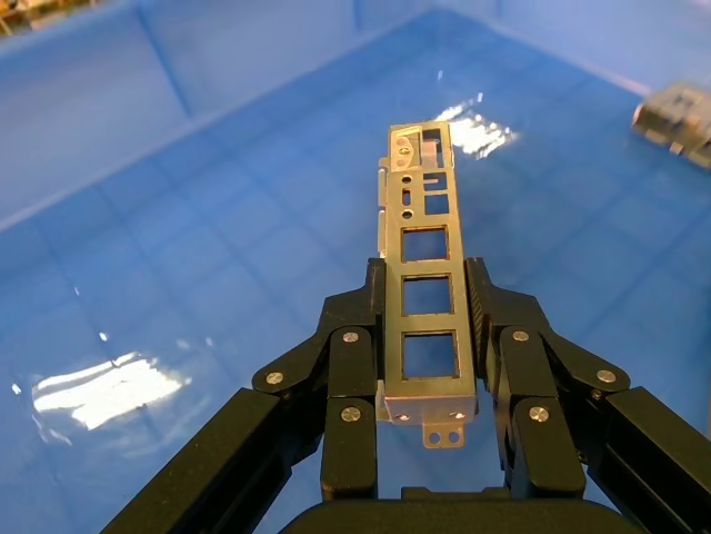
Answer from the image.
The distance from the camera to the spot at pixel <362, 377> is 4.1 inches.
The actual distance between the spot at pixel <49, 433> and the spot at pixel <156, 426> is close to 1.7 inches.
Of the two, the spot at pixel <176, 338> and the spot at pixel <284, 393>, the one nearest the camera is the spot at pixel <284, 393>.
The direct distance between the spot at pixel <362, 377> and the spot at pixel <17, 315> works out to 7.7 inches.
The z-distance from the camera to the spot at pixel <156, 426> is 7.4 inches.
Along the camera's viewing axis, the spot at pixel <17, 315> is 9.0 inches out.
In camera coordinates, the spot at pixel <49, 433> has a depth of 7.6 inches.
